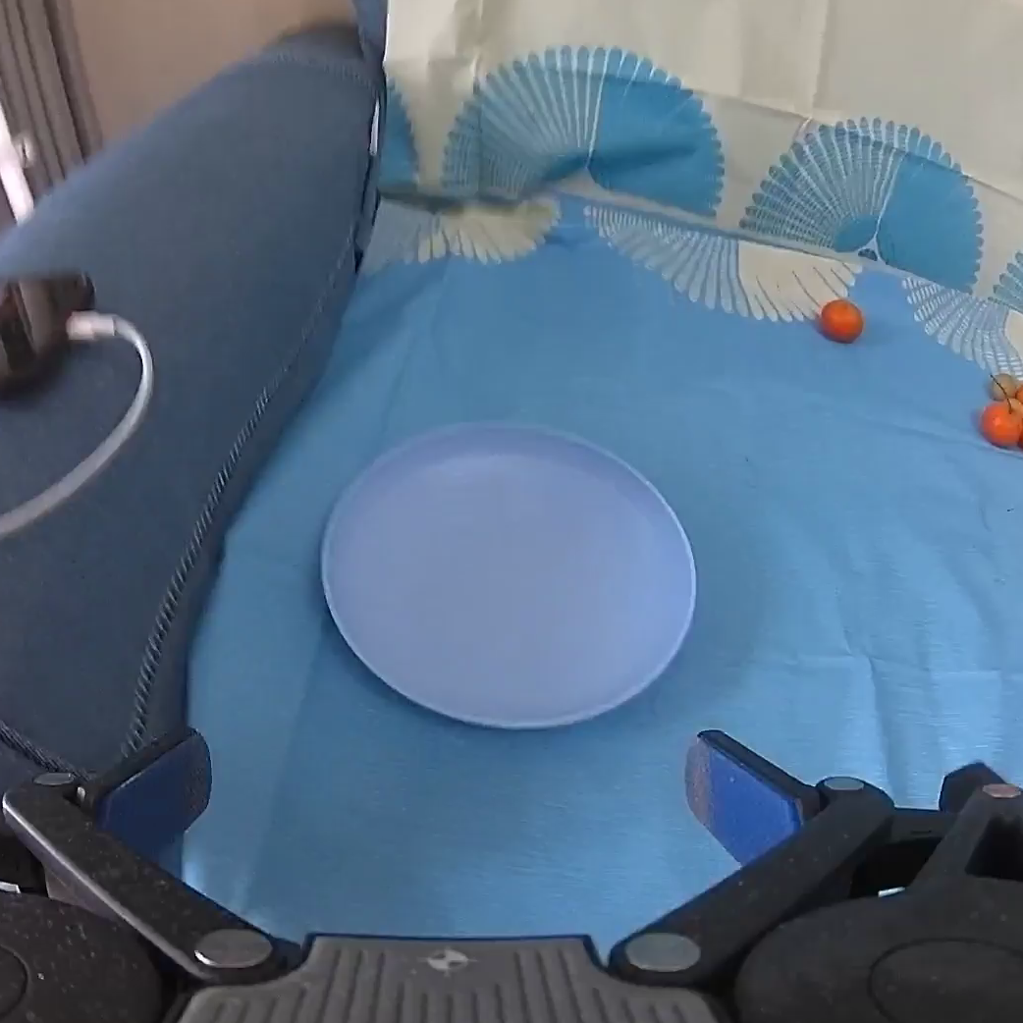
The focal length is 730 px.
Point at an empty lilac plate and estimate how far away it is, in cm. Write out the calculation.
Location: (508, 577)
Edge pixels: (320, 567), (695, 587)
Span in pixels = sqrt((695 - 320)^2 + (587 - 567)^2) = 376 px
True span: about 20.0 cm
Distance from the camera = focal length * true span / span in pixels = 730 * 20.0 / 376 = 38.8 cm
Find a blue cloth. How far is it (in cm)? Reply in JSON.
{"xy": [816, 543], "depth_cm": 42.7}
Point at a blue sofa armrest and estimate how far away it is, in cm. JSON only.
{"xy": [80, 453], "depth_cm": 27.1}
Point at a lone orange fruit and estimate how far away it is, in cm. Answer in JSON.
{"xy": [842, 319], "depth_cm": 53.7}
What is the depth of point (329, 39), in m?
0.619
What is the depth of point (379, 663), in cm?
35.1
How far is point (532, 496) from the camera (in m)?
0.428
